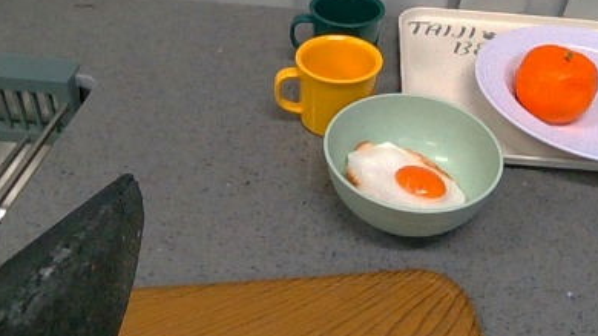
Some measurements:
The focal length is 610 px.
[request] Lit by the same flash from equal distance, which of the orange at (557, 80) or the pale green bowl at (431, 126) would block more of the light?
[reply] The pale green bowl
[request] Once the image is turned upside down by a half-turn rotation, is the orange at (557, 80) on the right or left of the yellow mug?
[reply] Left
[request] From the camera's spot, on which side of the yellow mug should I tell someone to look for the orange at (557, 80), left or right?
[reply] Right
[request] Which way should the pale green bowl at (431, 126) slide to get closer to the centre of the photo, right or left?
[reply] Left
